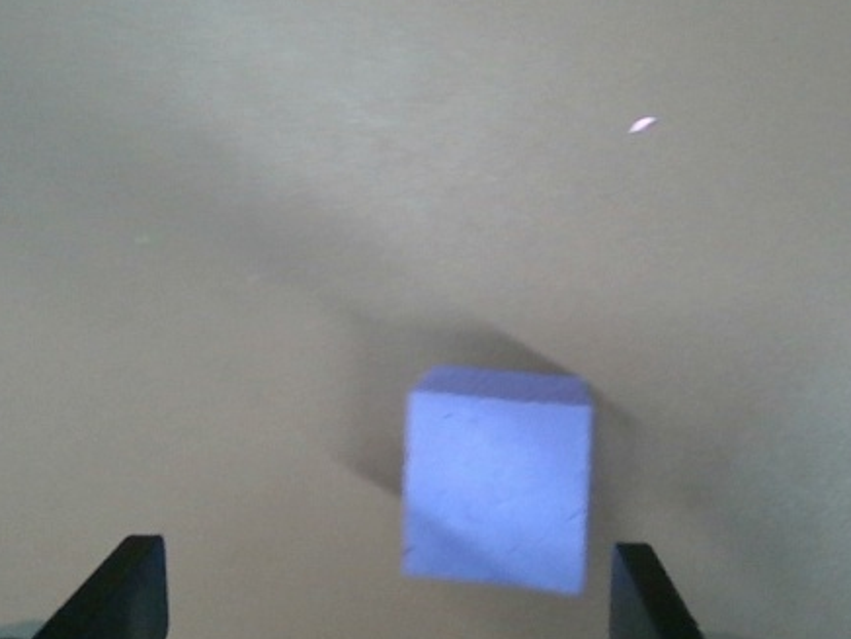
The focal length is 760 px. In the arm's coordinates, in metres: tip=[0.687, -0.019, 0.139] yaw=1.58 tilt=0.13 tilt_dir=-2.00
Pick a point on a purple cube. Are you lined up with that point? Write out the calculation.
Purple cube: at (500, 479)
Going straight down, the gripper lands at: (436, 475)
Gap right in the image ≈ 0.021 m
Gap up in the image ≈ -0.001 m
Image right, in the arm's axes = (cos(yaw), sin(yaw)) = (cos(1.58), sin(1.58)) = (-0.009, 1.000)
Image up, in the arm's axes = (-sin(yaw), cos(yaw)) = (-1.000, -0.009)
Move = gap right · image right + gap up · image up = 0.021 · (-0.009, 1.000) + (-0.001) · (-1.000, -0.009) = (0.001, 0.021) m
Goal = tip + move = (0.687, -0.019) + (0.001, 0.021) = (0.688, 0.002) m
Length of the move = √(0.001² + 0.021²) = 0.021 m
Lined up (within 0.02 m)? 0.021 ≥ 0.02, so no
